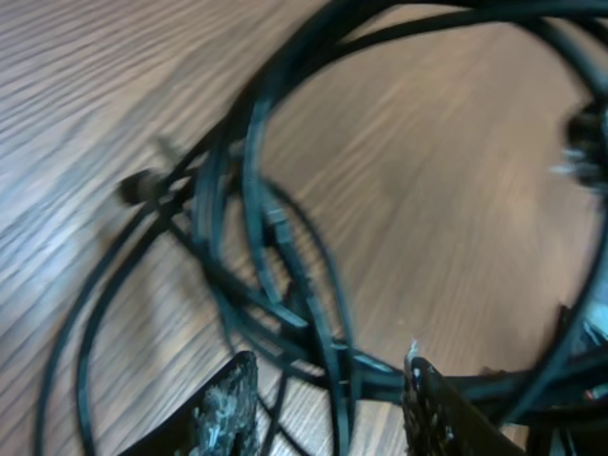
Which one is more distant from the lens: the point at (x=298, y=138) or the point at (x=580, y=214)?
Of the point at (x=298, y=138) and the point at (x=580, y=214), the camera is farther from the point at (x=580, y=214).
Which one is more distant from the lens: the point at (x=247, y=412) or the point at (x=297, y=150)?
Of the point at (x=247, y=412) and the point at (x=297, y=150), the camera is farther from the point at (x=297, y=150).
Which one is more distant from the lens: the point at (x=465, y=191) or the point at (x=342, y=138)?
Of the point at (x=465, y=191) and the point at (x=342, y=138), the camera is farther from the point at (x=465, y=191).
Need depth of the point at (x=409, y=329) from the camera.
The point at (x=409, y=329) has a depth from the camera of 34.9 centimeters.
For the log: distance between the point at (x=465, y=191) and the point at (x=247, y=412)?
From the point at (x=465, y=191) to the point at (x=247, y=412) it is 40.6 centimeters.
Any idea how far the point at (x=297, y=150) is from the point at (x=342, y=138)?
The direct distance between the point at (x=297, y=150) and the point at (x=342, y=138) works out to 5.0 centimeters.
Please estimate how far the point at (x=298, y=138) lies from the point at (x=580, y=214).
The point at (x=580, y=214) lies at a distance from the point at (x=298, y=138) of about 52.7 centimeters.
